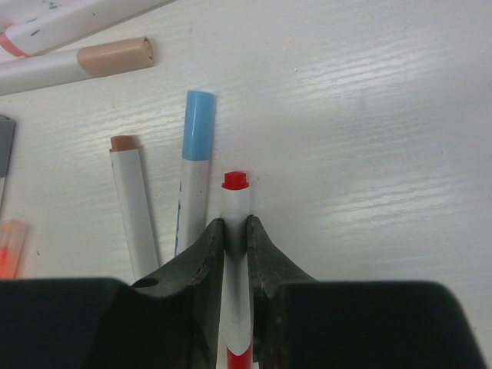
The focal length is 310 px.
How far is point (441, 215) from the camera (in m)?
0.138
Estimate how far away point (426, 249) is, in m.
0.142
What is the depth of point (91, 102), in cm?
14.0
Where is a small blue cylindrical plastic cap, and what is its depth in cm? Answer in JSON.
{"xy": [201, 103], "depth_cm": 13.0}
